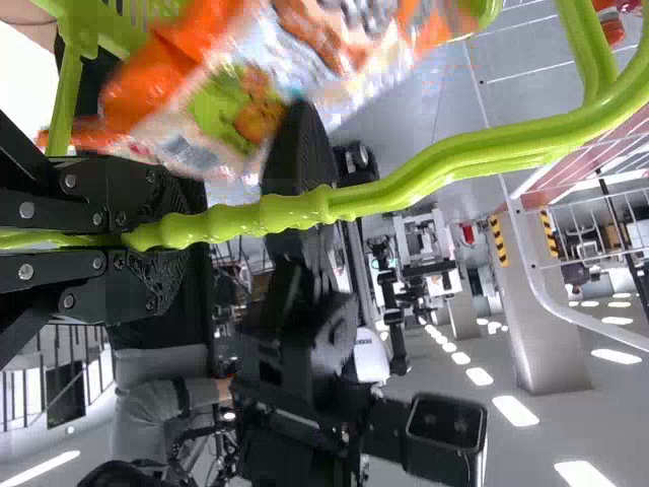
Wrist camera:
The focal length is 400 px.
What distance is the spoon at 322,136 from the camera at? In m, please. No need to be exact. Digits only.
not found
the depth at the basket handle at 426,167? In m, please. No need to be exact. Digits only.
0.13
